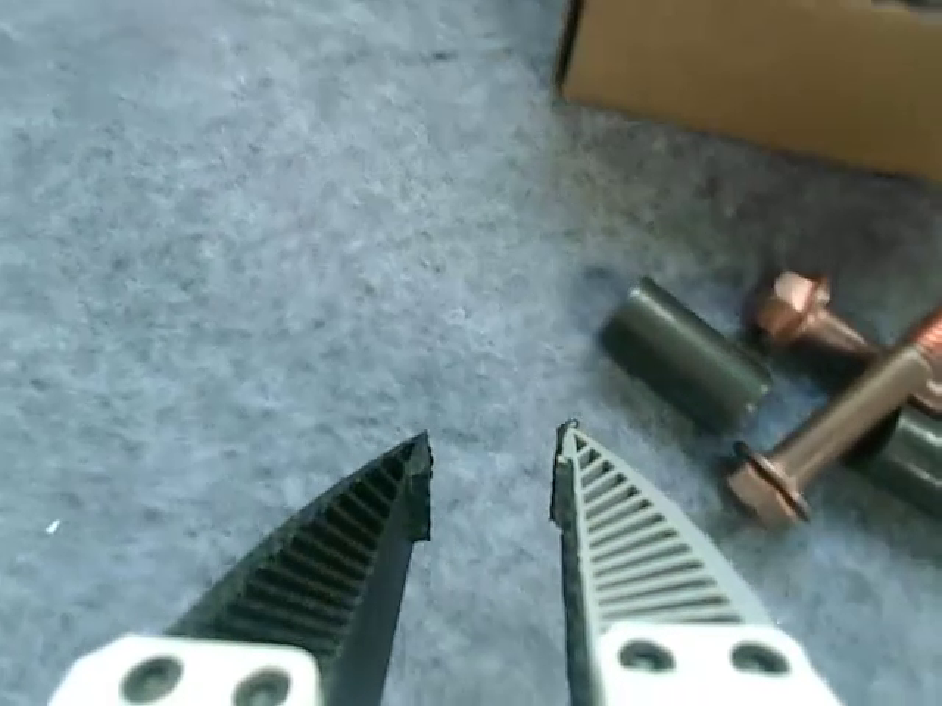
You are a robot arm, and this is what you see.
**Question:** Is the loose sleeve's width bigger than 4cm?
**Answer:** No

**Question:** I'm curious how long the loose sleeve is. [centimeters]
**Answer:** 3.3cm

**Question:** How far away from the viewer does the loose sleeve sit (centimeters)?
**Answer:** 13.6cm

